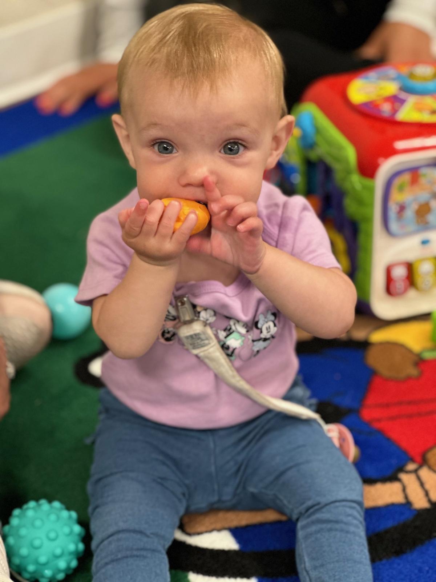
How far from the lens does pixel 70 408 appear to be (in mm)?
1008

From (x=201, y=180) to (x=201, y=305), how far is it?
0.56 feet

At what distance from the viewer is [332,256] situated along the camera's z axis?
2.45ft

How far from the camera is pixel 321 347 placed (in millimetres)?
1098

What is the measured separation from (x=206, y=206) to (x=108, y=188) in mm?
1034

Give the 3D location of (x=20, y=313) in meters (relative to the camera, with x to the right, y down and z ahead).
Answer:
(-0.29, 0.03, 1.02)

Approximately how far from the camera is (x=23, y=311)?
1021 mm

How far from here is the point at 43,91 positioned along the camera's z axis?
7.46 feet

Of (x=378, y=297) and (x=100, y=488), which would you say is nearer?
(x=100, y=488)

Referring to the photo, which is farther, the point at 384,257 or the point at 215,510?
the point at 384,257

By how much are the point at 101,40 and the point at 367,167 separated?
155cm

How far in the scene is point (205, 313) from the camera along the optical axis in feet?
2.45

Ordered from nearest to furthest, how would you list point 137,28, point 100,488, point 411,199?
point 100,488 → point 411,199 → point 137,28

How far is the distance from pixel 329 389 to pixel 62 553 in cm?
45

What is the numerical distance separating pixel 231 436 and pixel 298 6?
4.41 ft

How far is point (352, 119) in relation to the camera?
1.10 metres

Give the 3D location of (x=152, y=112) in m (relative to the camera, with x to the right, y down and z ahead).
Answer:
(-0.06, -0.16, 0.62)

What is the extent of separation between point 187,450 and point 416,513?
28 centimetres

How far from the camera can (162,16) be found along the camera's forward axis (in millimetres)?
663

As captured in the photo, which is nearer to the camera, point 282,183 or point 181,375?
point 181,375

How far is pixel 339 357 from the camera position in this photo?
3.53ft

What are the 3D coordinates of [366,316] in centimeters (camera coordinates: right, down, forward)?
(25, 4, 117)

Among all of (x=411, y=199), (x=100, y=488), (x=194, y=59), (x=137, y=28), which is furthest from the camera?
(x=137, y=28)
